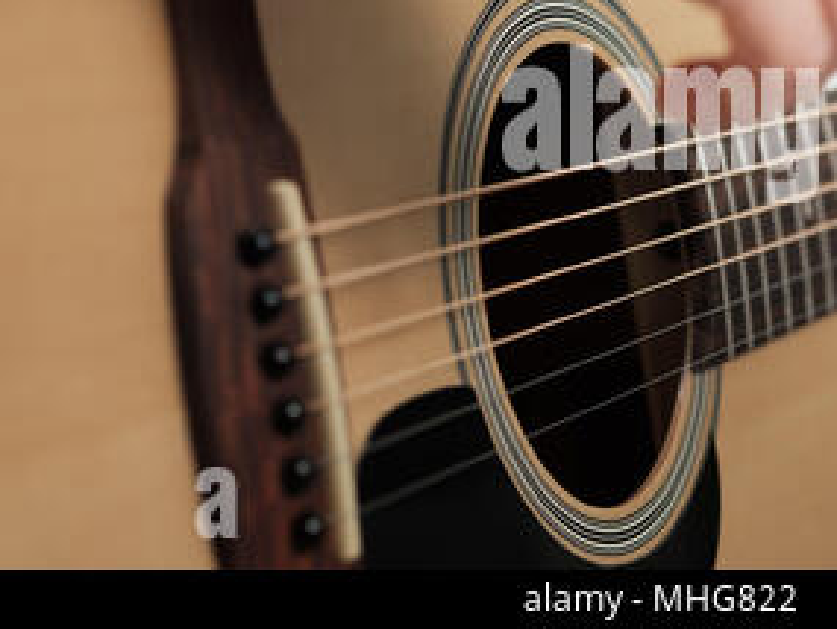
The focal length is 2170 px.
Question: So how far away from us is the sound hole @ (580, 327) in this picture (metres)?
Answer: 0.479 m

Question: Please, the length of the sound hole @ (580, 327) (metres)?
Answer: 0.102 m

